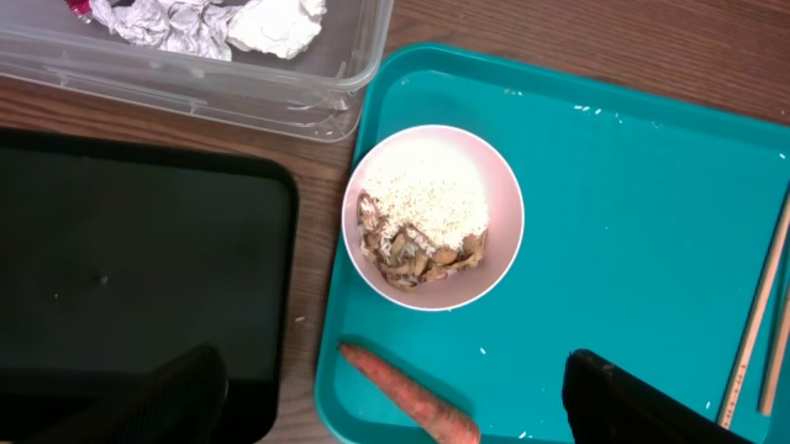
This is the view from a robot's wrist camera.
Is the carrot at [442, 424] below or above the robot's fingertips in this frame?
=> The carrot at [442, 424] appears below the robot's fingertips in the frame.
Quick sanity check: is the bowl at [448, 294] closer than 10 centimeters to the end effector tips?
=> no
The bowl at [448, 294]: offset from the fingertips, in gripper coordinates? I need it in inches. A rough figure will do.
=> The hand-frame displacement from the fingertips to the bowl at [448, 294] is 1 inch to the right, 4 inches down and 6 inches forward.
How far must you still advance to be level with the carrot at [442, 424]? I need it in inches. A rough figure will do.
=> 5 inches or so.
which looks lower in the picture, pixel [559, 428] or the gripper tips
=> In the picture, pixel [559, 428] appears lower than the gripper tips.
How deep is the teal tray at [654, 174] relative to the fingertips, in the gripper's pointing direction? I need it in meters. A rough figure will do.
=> 0.24 meters.
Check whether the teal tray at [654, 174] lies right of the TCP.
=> yes
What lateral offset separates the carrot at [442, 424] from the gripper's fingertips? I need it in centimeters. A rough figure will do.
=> For the carrot at [442, 424]: 3 centimeters to the right.
